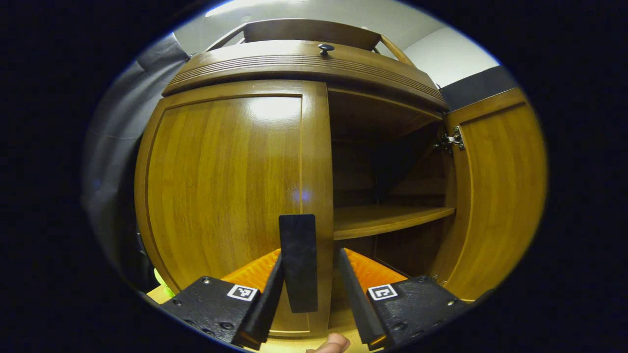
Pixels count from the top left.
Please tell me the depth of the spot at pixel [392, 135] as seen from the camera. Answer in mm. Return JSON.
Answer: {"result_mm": 382}
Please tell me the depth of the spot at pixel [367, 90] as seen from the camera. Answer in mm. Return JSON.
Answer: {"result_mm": 194}
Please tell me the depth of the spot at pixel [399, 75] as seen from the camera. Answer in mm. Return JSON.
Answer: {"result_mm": 194}
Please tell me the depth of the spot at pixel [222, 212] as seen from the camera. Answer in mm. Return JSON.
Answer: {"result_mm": 136}
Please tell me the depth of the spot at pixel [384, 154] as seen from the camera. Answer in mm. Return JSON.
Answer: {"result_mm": 495}
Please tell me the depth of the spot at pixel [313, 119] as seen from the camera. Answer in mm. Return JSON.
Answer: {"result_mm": 163}
